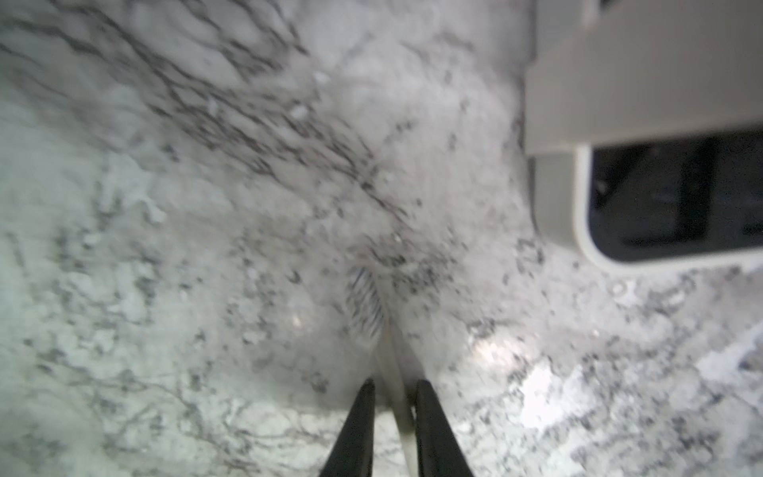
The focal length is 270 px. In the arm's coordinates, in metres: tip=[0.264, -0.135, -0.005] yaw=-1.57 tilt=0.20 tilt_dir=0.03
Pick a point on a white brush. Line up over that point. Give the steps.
White brush: at (383, 342)
Spot straight below the gripper: (390, 394)
Offset right in the picture ≈ -0.002 m
Offset up in the picture ≈ 0.027 m
Picture right, in the arm's axes = (cos(yaw), sin(yaw)) = (cos(-1.57), sin(-1.57)) = (0.001, -1.000)
Picture up, in the arm's axes = (-sin(yaw), cos(yaw)) = (1.000, 0.001)
Move = offset right × picture right + offset up × picture up = -0.002 × (0.001, -1.000) + 0.027 × (1.000, 0.001) = (0.027, 0.002) m
Goal = tip + move = (0.264, -0.135) + (0.027, 0.002) = (0.291, -0.133) m
Distance to move = √(0.027² + 0.002²) = 0.027 m
Lined up before moving (within 0.02 m)? 0.027 ≥ 0.02, so no
